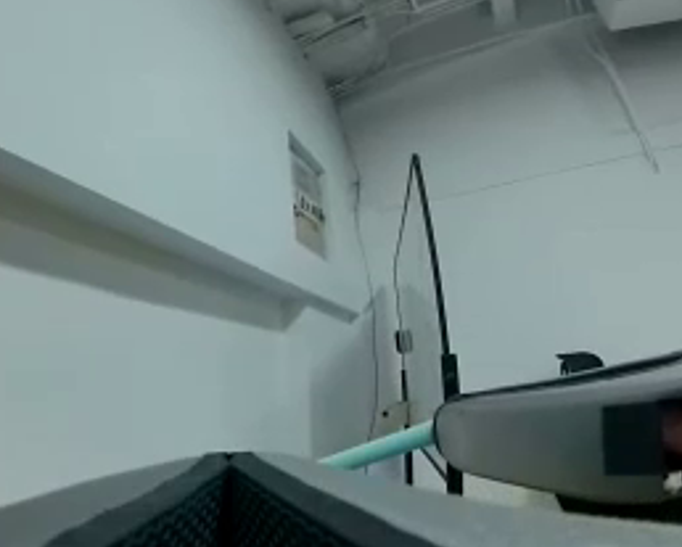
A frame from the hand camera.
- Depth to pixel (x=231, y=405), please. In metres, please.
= 1.337
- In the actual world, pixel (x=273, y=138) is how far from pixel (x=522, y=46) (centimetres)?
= 197.0
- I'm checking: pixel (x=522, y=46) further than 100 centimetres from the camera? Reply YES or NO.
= YES
